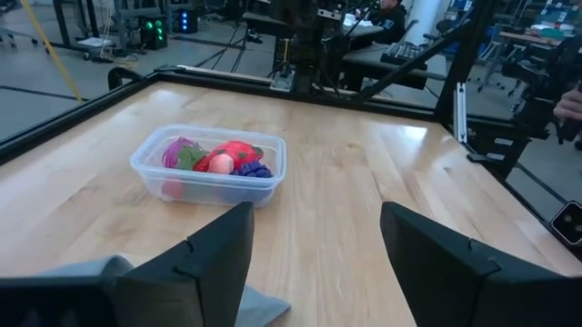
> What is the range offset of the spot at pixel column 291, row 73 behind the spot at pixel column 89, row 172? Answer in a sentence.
The gap is 0.489m.
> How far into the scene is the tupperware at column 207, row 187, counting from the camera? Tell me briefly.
Depth: 0.327m.
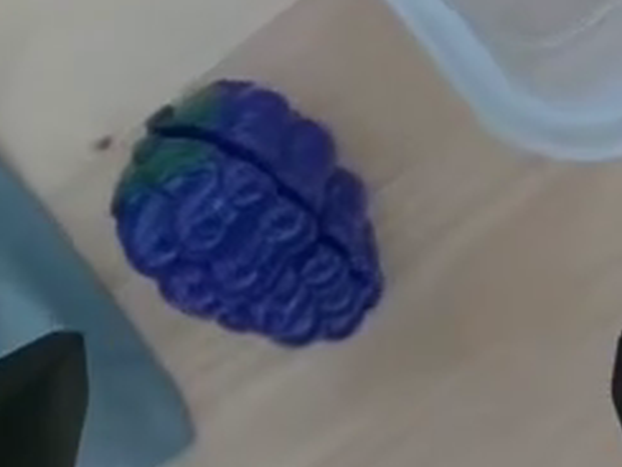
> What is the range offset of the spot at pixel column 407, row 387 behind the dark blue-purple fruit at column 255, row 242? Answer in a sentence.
The gap is 0.047m.
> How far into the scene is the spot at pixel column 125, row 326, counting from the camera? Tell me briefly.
Depth: 0.201m.
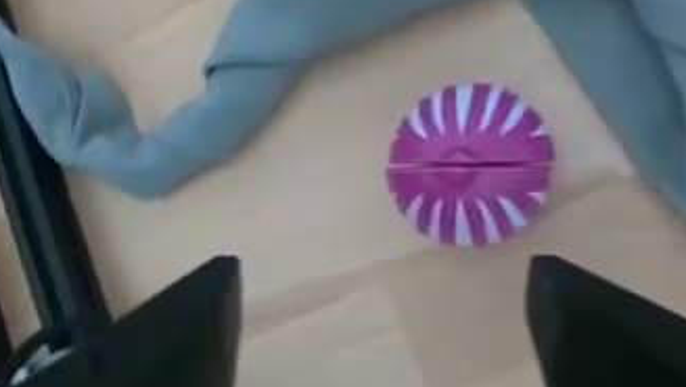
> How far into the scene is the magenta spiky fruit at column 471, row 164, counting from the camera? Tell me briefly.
Depth: 0.210m.
